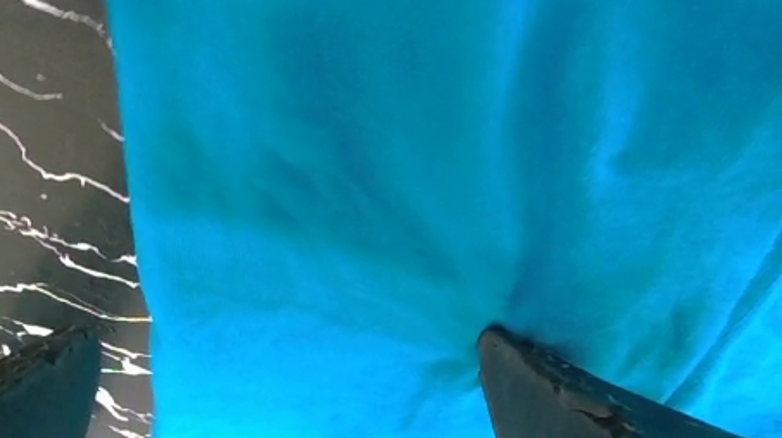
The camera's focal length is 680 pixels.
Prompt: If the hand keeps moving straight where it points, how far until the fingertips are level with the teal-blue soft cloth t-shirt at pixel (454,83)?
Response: 0.009 meters.

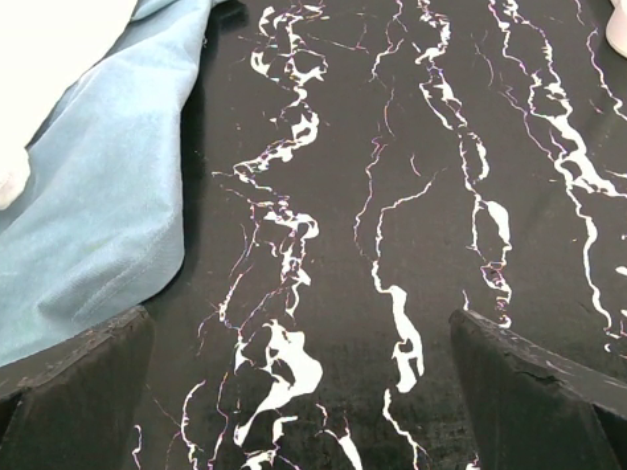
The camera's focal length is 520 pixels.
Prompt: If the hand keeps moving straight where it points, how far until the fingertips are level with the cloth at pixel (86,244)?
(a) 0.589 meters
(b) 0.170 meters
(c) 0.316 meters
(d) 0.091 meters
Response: d

